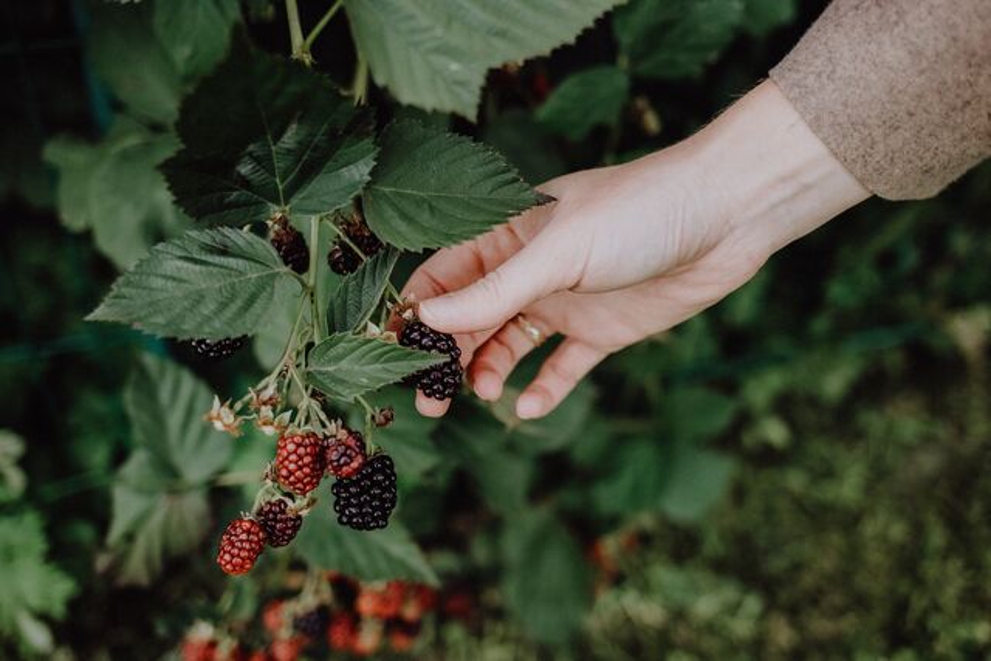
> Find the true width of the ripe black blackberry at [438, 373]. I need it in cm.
2.2 centimetres.
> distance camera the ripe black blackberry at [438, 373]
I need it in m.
0.433 metres.
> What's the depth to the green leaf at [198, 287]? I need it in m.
0.415 metres.
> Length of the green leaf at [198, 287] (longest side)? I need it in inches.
2.8 inches.
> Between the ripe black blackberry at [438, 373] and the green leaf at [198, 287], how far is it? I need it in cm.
9.0 centimetres.
